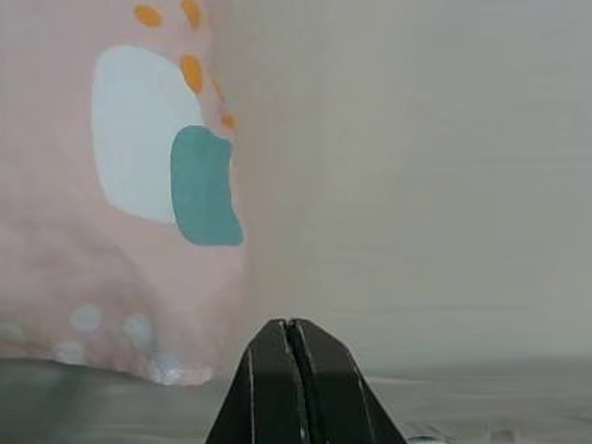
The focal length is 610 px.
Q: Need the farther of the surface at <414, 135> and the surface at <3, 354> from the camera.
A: the surface at <414, 135>
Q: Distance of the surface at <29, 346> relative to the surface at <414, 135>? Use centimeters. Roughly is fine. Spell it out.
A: twenty-three centimetres
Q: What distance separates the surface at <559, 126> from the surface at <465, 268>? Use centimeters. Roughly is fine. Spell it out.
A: ten centimetres
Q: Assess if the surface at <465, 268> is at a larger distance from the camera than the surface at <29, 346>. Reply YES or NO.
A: YES
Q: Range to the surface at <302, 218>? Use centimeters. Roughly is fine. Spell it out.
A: thirty-three centimetres
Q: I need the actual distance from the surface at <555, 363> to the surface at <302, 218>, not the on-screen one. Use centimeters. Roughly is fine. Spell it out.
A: fifteen centimetres
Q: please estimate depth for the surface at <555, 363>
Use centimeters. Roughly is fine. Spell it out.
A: thirty-two centimetres
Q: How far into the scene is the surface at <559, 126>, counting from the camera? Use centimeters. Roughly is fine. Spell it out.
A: thirty-six centimetres
